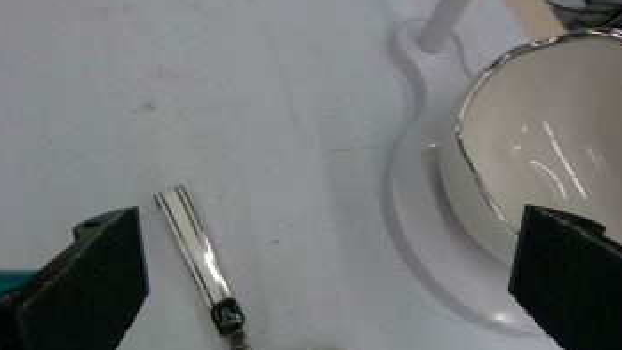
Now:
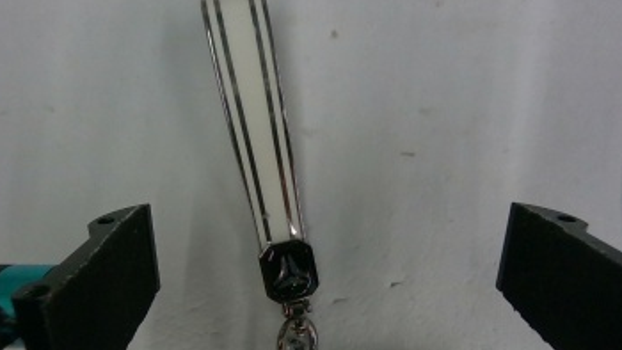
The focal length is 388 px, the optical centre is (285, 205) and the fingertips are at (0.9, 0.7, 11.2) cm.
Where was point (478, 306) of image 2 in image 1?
[340, 311]
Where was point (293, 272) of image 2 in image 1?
[230, 316]
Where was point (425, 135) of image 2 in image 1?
[281, 231]
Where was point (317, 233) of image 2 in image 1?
[238, 295]
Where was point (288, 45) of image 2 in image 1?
[200, 206]
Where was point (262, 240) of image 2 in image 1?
[208, 305]
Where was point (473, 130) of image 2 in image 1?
[304, 222]
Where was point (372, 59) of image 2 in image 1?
[243, 203]
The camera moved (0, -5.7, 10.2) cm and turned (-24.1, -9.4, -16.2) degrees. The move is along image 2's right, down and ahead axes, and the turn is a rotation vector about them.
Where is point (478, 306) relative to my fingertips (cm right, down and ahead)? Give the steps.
Same point in image 1: (340, 311)
Lens distortion: small
Without the rotation = (340, 311) rotated by (24.1, 9.4, 16.2) degrees = (395, 168)
Disparity in y = 168 - 306 = -138 px
Pixels from centre = 168 - 205 = -37 px
Depth = (focal length * move down - pixels from centre * move ahead) / disparity = (388 * (-5.7) - (-37) * 10.2) / (-138) = (-2211.6 - (-377.4)) / (-138) = -1834.2 / (-138) = 13.3 cm
Right of the camera = (x - centre x) * depth / focal length = (478 - 285) * 13.3 / 388 = 6.6 cm
Down from the camera = (y - centre y) * depth / focal length = (306 - 205) * 13.3 / 388 = 3.5 cm
Offset = (right, down, depth) - fingertips = (6.6, 3.5, 13.3) - (0.9, 0.7, 11.2) = (5.7, 2.8, 2.1) cm
Would closing now pinch that exact spot? no
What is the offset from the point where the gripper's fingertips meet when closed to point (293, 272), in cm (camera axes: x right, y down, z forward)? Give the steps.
Same point in image 1: (230, 316)
Lens distortion: small
Without the rotation = (230, 316) rotated by (24.1, 9.4, 16.2) degrees = (290, 141)
Disparity in y = 141 - 272 = -131 px
Pixels from centre = 141 - 205 = -64 px
Depth = (focal length * move down - pixels from centre * move ahead) / disparity = (388 * (-5.7) - (-64) * 10.2) / (-131) = (-2211.6 - (-652.8)) / (-131) = -1558.8 / (-131) = 11.9 cm
Right of the camera = (x - centre x) * depth / focal length = (293 - 285) * 11.9 / 388 = 0.2 cm
Down from the camera = (y - centre y) * depth / focal length = (272 - 205) * 11.9 / 388 = 2.1 cm
Offset = (right, down, depth) - fingertips = (0.2, 2.1, 11.9) - (0.9, 0.7, 11.2) = (-0.7, 1.4, 0.7) cm
Would closing now pinch that exact spot? maybe
